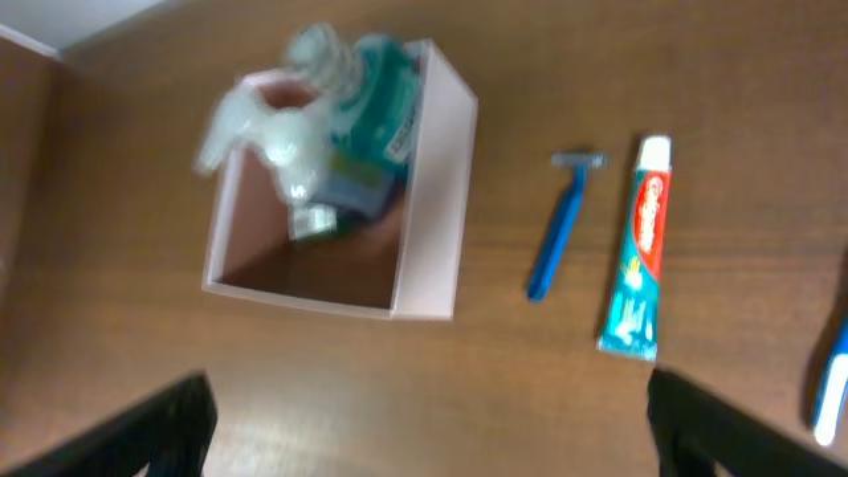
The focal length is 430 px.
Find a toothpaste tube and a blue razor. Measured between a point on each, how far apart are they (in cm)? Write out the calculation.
Toothpaste tube: at (628, 337), depth ≈ 28.2 cm
Blue razor: at (584, 160), depth ≈ 32.3 cm
Difference across the image ≈ 12.4 cm
Depth difference = 32.3 - 28.2 = 4.1 cm
Total distance = √(difference across the image² + depth difference²) = √(12.4² + 4.1²) = 13.1 cm
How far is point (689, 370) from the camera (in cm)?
27.3
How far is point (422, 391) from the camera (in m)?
0.357
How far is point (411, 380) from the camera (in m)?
0.363
